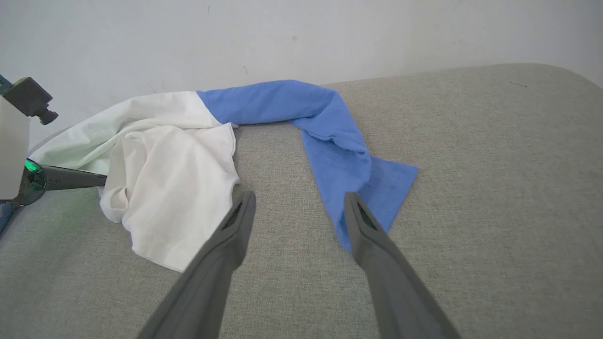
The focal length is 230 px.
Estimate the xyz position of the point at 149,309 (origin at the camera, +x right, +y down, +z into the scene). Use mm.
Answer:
(-123, 115, 186)

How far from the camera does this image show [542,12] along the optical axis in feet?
1.25

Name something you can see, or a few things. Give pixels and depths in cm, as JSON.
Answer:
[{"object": "blue cuff", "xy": [386, 188], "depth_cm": 21.0}]

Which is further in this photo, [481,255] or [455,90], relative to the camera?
[455,90]

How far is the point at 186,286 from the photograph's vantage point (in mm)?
63

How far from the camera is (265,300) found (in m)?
0.17

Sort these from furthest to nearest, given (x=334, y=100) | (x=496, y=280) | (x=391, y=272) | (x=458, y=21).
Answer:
(x=458, y=21) → (x=334, y=100) → (x=496, y=280) → (x=391, y=272)

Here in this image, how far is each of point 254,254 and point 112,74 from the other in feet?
2.17

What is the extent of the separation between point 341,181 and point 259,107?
0.524ft

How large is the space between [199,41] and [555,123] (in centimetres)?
59.9

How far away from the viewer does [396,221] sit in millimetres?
193

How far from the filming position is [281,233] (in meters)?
0.20

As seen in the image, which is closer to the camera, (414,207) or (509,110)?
(414,207)

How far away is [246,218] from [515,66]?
472mm

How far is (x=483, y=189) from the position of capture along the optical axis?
0.20 meters

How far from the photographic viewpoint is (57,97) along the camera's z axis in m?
0.65

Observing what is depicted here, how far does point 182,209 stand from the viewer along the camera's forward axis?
235 millimetres

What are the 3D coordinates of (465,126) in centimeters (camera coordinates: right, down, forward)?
(18.4, -4.8, 25.4)
